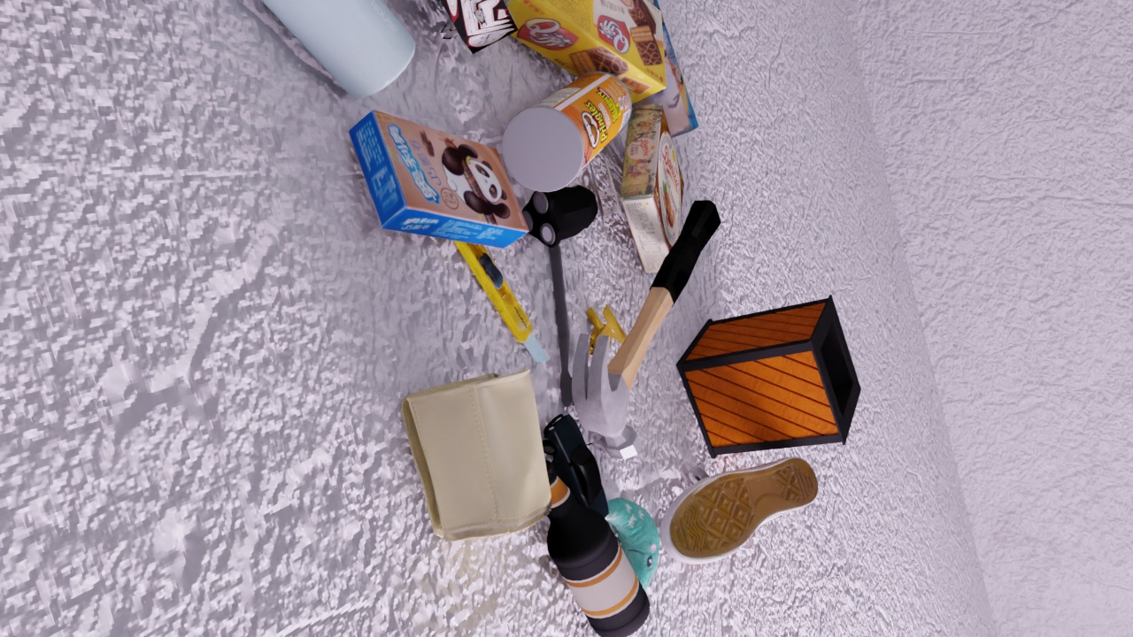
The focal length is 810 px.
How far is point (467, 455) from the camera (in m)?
0.591
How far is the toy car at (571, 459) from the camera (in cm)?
76.2
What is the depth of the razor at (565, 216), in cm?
82.0
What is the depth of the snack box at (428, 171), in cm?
66.2
